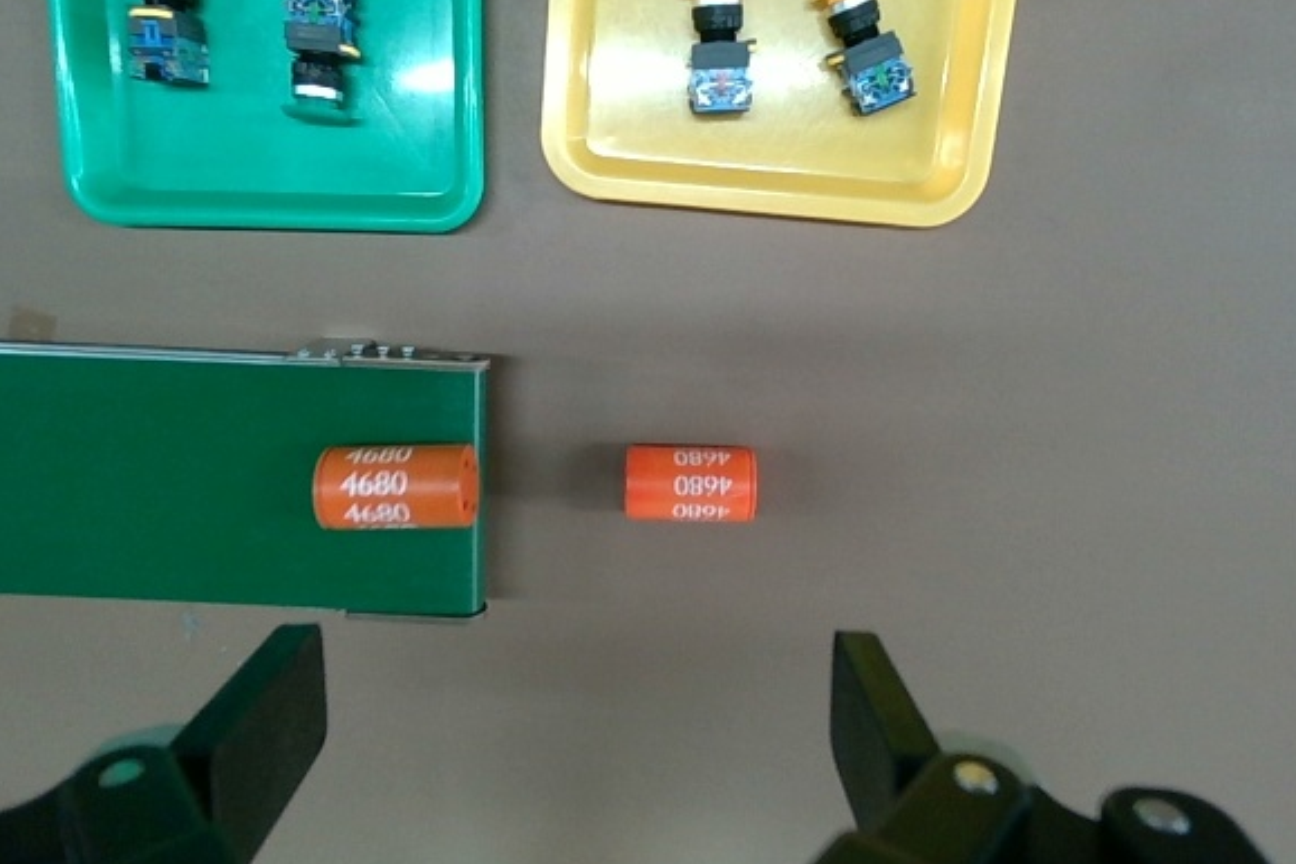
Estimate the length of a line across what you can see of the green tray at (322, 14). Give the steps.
True span ≈ 25.2 cm
Opposite edges: (52, 14), (480, 14)
Span in pixels = 480 - 52 = 428 px
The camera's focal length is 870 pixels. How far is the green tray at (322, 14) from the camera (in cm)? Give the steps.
Depth = focal length · true span / span in pixels = 870 · 25.2 / 428 = 51.2 cm
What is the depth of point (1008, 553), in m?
0.575
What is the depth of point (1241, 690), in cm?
59.0
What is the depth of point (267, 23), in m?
0.525
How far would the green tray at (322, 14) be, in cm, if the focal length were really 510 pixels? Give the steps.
Depth = focal length · true span / span in pixels = 510 · 25.2 / 428 = 30.0 cm
